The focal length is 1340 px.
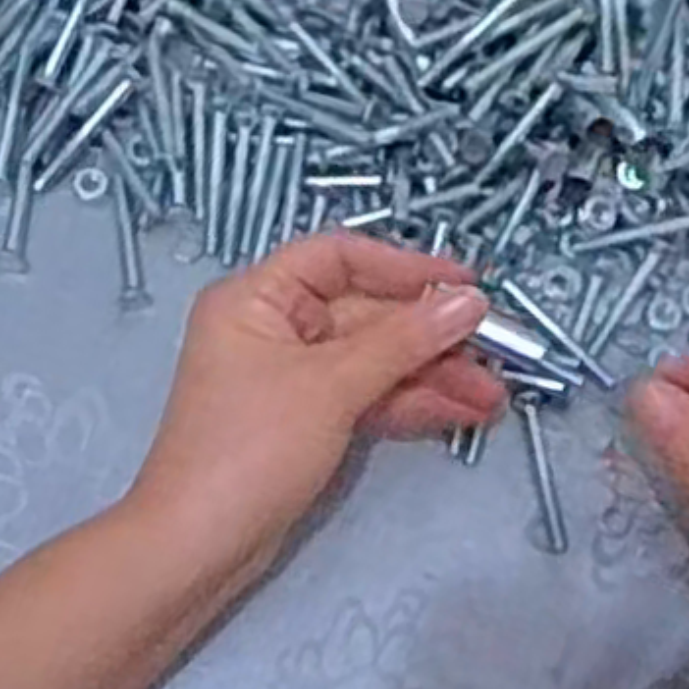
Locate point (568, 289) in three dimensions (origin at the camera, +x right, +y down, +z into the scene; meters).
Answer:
(0.081, -0.020, 0.491)

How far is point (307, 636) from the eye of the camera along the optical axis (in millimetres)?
433

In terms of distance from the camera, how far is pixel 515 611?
0.443m

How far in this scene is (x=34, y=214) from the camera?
48.5cm

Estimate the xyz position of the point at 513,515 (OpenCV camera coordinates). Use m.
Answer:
(0.057, 0.058, 0.457)

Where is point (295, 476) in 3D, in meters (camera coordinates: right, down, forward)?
(-0.014, 0.038, 0.388)

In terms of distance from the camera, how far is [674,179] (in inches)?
19.89

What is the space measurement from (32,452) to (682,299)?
0.787 ft

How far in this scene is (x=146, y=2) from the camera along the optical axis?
0.507 metres

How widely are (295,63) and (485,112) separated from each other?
0.074 m

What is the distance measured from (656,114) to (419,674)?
227 millimetres

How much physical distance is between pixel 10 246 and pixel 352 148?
0.424 feet

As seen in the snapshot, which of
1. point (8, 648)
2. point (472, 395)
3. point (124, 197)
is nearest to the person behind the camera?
point (8, 648)

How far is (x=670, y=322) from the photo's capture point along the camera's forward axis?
19.41 inches

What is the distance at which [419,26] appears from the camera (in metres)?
0.506

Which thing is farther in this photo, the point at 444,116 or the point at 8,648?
the point at 444,116

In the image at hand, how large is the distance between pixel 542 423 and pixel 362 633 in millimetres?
98

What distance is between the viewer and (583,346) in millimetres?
482

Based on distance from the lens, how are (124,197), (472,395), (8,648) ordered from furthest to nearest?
(124,197) > (472,395) > (8,648)

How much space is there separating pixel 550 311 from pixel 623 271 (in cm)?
3.3

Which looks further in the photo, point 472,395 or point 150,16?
point 150,16

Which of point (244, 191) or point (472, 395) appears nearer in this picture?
point (472, 395)

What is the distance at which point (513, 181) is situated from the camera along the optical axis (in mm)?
497
